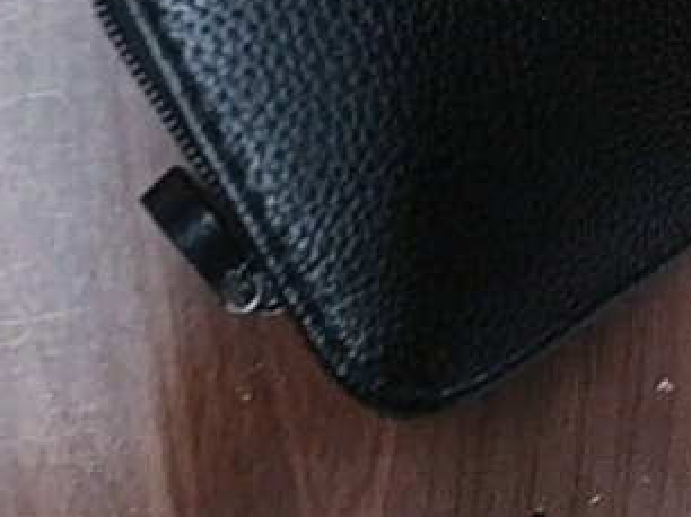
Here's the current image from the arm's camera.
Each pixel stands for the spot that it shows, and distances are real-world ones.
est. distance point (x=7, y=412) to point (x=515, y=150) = 10.1 centimeters
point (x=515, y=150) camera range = 9.8 centimeters
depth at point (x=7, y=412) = 13.1 centimeters
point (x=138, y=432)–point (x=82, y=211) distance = 4.2 centimeters
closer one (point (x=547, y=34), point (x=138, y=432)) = Point (x=547, y=34)
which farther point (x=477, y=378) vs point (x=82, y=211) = Point (x=82, y=211)
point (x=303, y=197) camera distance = 9.4 centimeters
